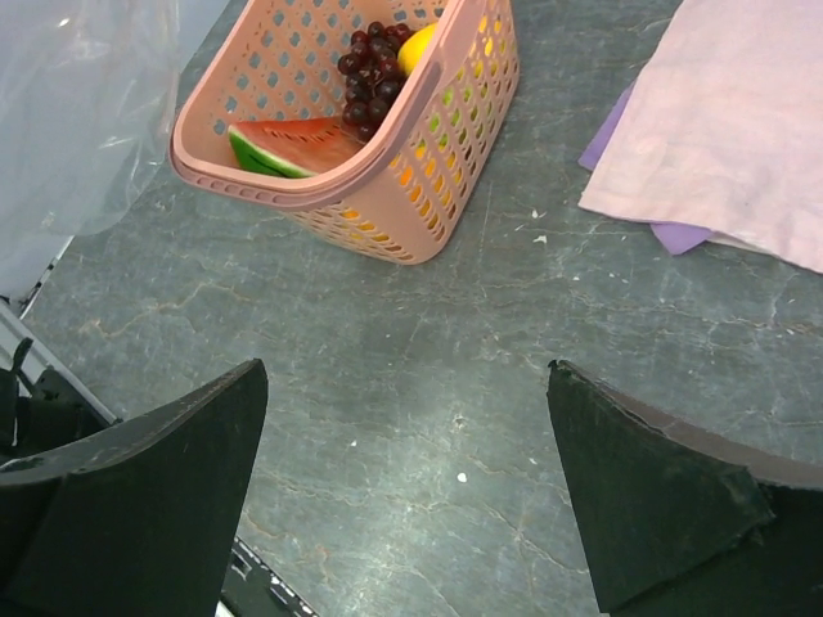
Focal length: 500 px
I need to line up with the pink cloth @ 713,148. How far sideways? 0.232 m to the right
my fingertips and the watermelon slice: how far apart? 0.310 m
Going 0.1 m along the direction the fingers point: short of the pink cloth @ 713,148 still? yes
